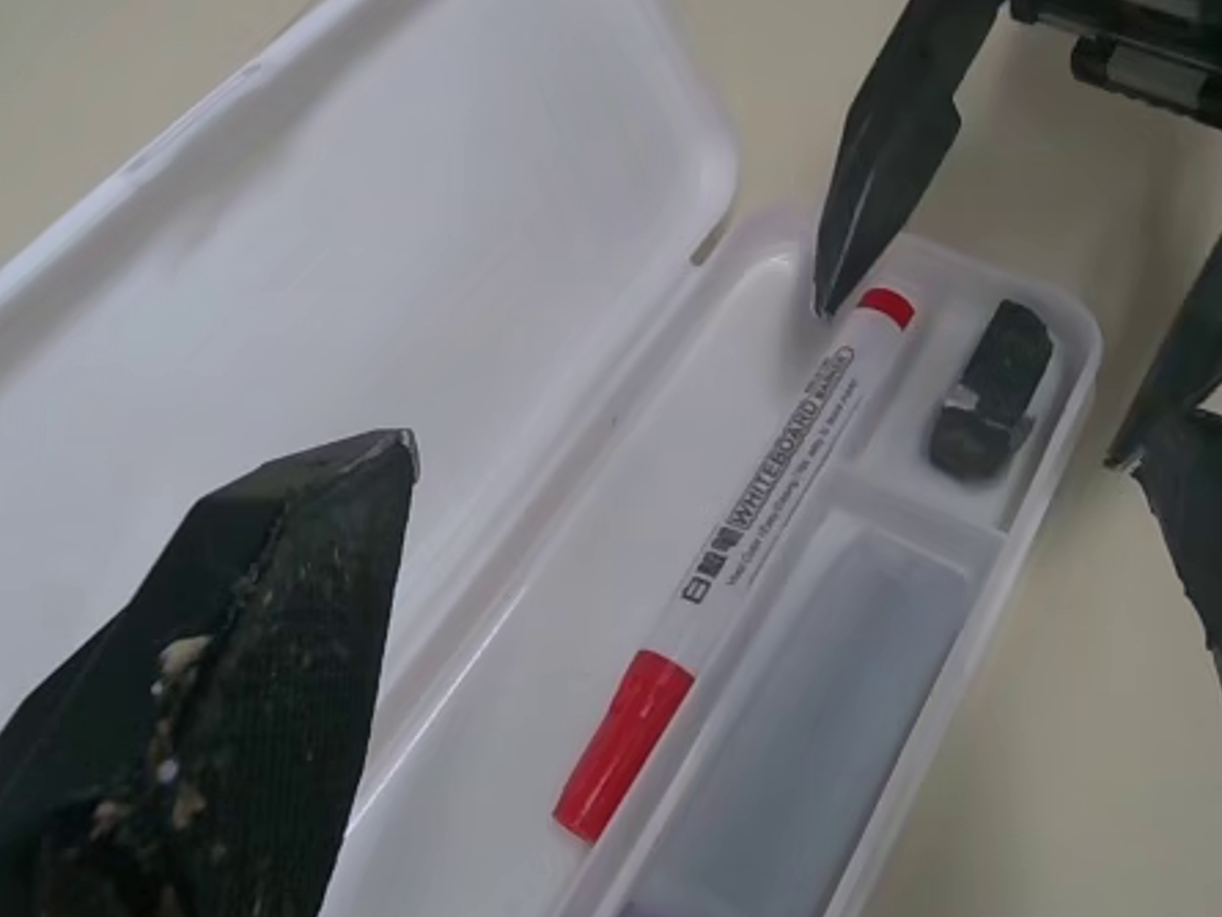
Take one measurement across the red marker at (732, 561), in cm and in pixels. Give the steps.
Physical size ≈ 13.5 cm
Endpoints: (566, 828), (899, 295)
Size in the image = √((899 - 566)² + (828 - 295)²) = 628 px
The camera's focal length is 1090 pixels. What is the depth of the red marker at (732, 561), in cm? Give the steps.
Distance from the camera = focal length · physical size / size in the image = 1090 · 13.5 / 628 = 23.4 cm
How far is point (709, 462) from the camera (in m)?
0.25
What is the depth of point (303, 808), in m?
0.07
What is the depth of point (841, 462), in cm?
23.4
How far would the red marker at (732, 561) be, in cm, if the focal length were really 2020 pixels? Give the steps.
Distance from the camera = focal length · physical size / size in the image = 2020 · 13.5 / 628 = 43.4 cm
